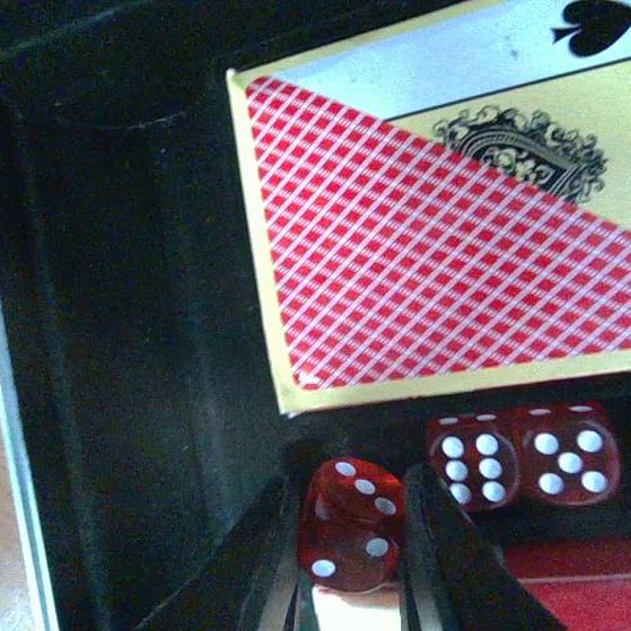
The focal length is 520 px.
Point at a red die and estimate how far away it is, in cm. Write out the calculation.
Pixel: (345, 510)
Edges: (342, 592), (361, 460)
Apparent size = √((361 − 342)² + (592 − 460)²) = 133 px
Physical size ≈ 2.2 cm
Distance = focal length × physical size ÷ apparent size = 520 × 2.2 ÷ 133 = 8.6 cm
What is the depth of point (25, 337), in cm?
10.3
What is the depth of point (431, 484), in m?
0.08
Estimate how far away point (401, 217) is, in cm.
8.5
